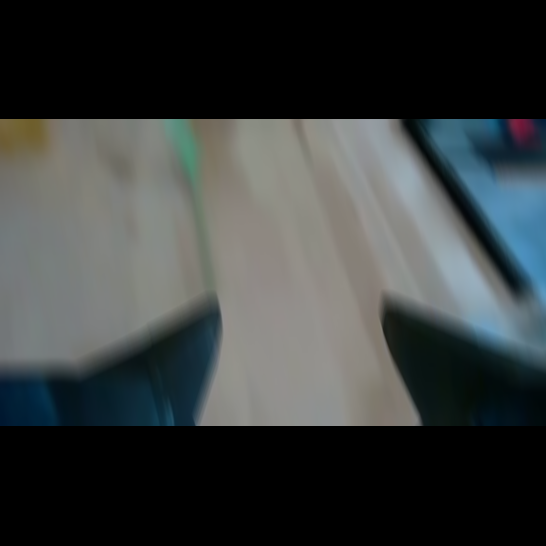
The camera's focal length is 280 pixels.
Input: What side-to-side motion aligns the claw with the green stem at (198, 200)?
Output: 4 inches to the left
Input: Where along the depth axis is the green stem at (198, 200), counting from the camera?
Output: 13 inches
